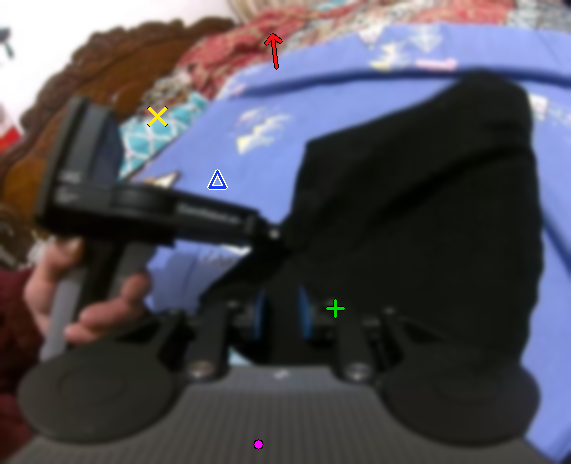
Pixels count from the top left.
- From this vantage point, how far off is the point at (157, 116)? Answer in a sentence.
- From where the picture was taken, the point at (157, 116) is about 761 millimetres away.
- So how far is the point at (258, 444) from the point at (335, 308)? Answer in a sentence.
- The vector from the point at (258, 444) to the point at (335, 308) has a length of 62 millimetres.
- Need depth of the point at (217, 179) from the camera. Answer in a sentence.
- The photo places the point at (217, 179) at a depth of 388 millimetres.
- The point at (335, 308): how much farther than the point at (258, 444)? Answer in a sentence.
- The point at (335, 308) is farther from the camera than the point at (258, 444) by 57 millimetres.
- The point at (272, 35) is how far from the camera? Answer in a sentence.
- The distance between the camera and the point at (272, 35) comes out to 797 millimetres.
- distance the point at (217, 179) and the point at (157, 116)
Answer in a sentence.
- The distance from the point at (217, 179) to the point at (157, 116) is 569 millimetres.
